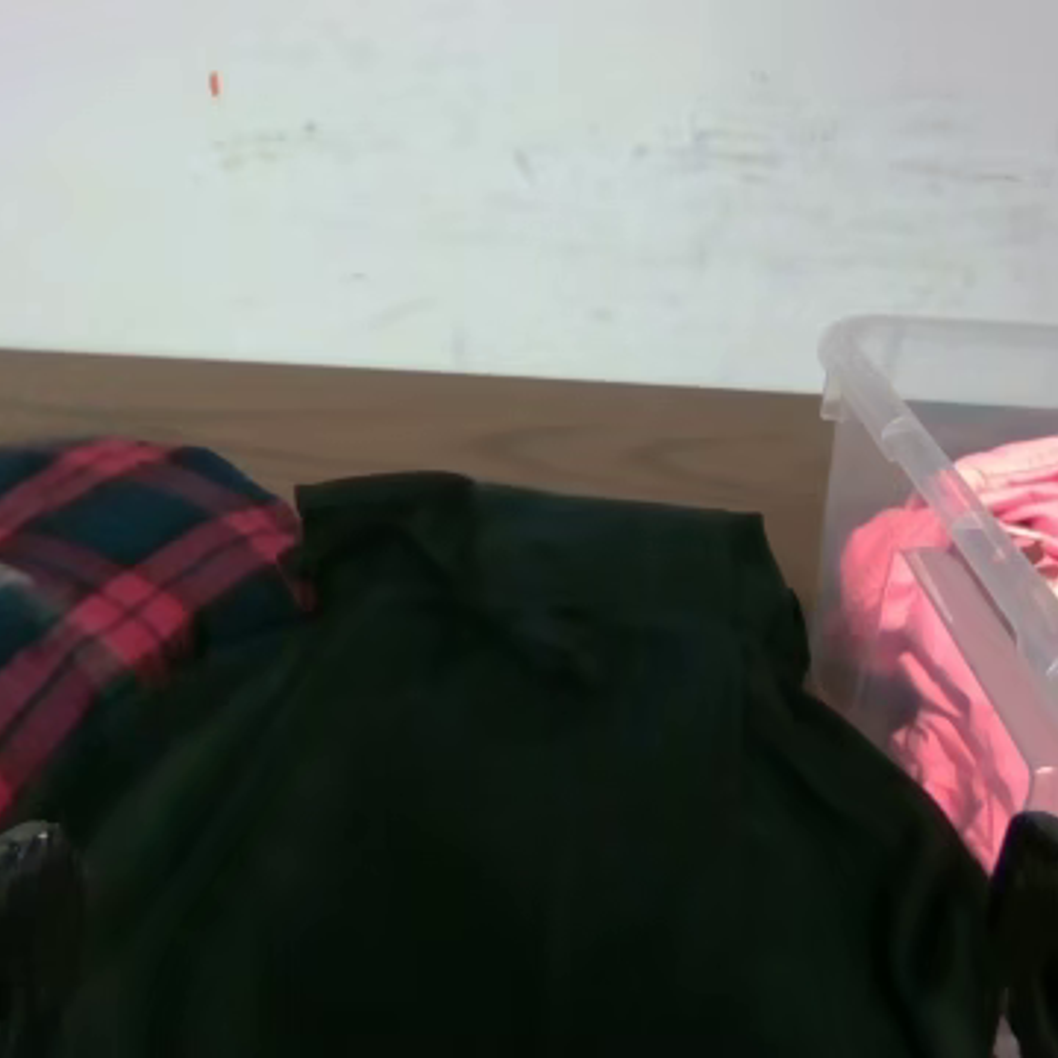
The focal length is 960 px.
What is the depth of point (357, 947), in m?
0.226
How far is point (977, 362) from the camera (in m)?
0.334
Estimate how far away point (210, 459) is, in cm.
40.5
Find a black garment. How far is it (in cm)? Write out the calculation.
Position in the image: (506, 827)
Opposite edges: (107, 764), (891, 764)
Size in pixels = 891 - 107 = 784 px
Actual size ≈ 22.5 cm
Distance from the camera = focal length * actual size / size in pixels = 960 * 22.5 / 784 = 27.6 cm
